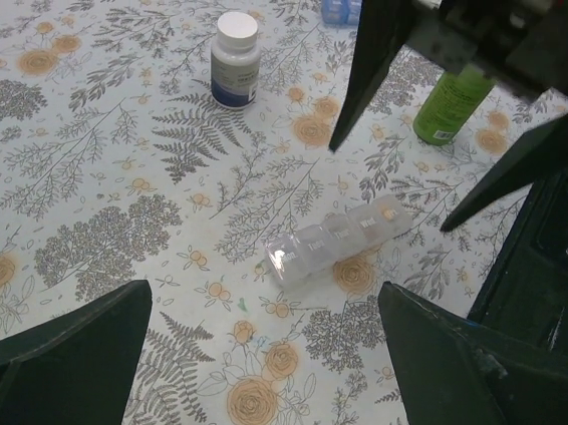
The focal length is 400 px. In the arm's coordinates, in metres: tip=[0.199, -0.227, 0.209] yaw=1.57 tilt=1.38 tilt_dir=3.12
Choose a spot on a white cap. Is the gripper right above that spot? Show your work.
White cap: pixel (238, 27)
Where the gripper would land: (234, 379)
Error right in the image ≈ -0.019 m
Error up in the image ≈ 0.299 m
Image right, in the arm's axes = (cos(yaw), sin(yaw)) = (cos(1.57), sin(1.57)) = (0.001, 1.000)
Image up, in the arm's axes = (-sin(yaw), cos(yaw)) = (-1.000, 0.001)
Move = error right × image right + error up × image up = -0.019 × (0.001, 1.000) + 0.299 × (-1.000, 0.001) = (-0.299, -0.019) m
Goal = tip + move = (0.199, -0.227) + (-0.299, -0.019) = (-0.100, -0.246) m
Distance to move = √((-0.299)² + (-0.019)²) = 0.300 m
Lined up (within 0.02 m)? 0.300 ≥ 0.02, so no
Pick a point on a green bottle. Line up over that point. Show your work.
Green bottle: pixel (456, 95)
Where the gripper would land: (234, 379)
Error right in the image ≈ 0.202 m
Error up in the image ≈ 0.265 m
Image right, in the arm's axes = (cos(yaw), sin(yaw)) = (cos(1.57), sin(1.57)) = (0.001, 1.000)
Image up, in the arm's axes = (-sin(yaw), cos(yaw)) = (-1.000, 0.001)
Move = error right × image right + error up × image up = 0.202 × (0.001, 1.000) + 0.265 × (-1.000, 0.001) = (-0.265, 0.202) m
Goal = tip + move = (0.199, -0.227) + (-0.265, 0.202) = (-0.066, -0.025) m
Distance to move = √((-0.265)² + 0.202²) = 0.333 m
Lined up before the move (within 0.02 m)? 0.333 ≥ 0.02, so no
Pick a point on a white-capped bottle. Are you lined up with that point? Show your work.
White-capped bottle: pixel (235, 55)
Where the gripper would land: (234, 379)
Error right in the image ≈ -0.020 m
Error up in the image ≈ 0.284 m
Image right, in the arm's axes = (cos(yaw), sin(yaw)) = (cos(1.57), sin(1.57)) = (0.001, 1.000)
Image up, in the arm's axes = (-sin(yaw), cos(yaw)) = (-1.000, 0.001)
Move = error right × image right + error up × image up = -0.020 × (0.001, 1.000) + 0.284 × (-1.000, 0.001) = (-0.284, -0.020) m
Goal = tip + move = (0.199, -0.227) + (-0.284, -0.020) = (-0.085, -0.247) m
Distance to move = √((-0.284)² + (-0.020)²) = 0.285 m
Lined up (within 0.02 m)? 0.285 ≥ 0.02, so no
